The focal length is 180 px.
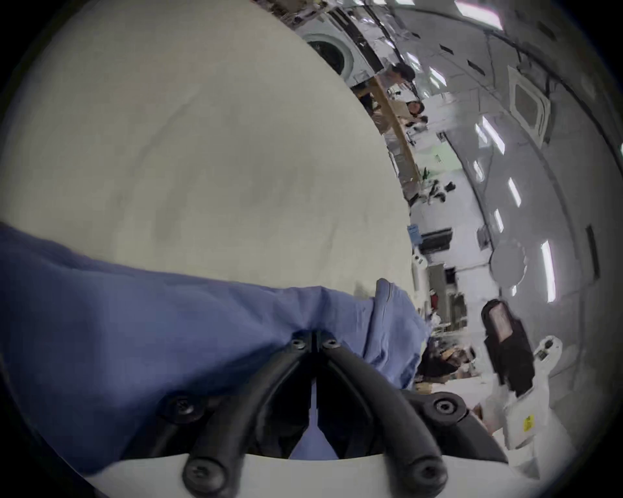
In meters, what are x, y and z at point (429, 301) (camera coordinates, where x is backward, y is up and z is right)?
(-2.595, -0.861, 1.950)

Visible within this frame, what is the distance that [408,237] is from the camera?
0.65m

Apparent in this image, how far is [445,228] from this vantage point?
3.93 metres

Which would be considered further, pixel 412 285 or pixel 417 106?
pixel 417 106

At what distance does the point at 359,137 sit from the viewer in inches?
14.66

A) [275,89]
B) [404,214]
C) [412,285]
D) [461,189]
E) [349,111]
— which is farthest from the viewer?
[461,189]

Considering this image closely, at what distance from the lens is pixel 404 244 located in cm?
51.6

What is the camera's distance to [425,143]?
15.983ft

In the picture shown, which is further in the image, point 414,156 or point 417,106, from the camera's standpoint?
point 414,156

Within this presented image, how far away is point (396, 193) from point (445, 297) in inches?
122.09

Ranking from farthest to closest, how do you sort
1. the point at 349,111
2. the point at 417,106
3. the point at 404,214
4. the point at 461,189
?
the point at 461,189 → the point at 417,106 → the point at 404,214 → the point at 349,111

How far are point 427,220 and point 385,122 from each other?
3.14 metres

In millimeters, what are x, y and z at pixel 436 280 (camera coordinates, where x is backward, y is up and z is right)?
(-2884, -568, 2298)

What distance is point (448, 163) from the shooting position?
3.70 metres

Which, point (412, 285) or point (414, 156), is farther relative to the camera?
point (414, 156)

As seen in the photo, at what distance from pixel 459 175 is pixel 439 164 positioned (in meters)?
0.81

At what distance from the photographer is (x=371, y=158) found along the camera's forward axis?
16.24 inches

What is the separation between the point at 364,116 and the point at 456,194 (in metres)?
4.97

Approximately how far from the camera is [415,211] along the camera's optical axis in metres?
4.19

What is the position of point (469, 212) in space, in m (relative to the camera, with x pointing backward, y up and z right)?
(-3.715, 0.993, 4.218)

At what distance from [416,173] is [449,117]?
5.46m

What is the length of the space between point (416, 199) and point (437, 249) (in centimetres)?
366.6

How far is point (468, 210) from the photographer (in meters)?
3.72
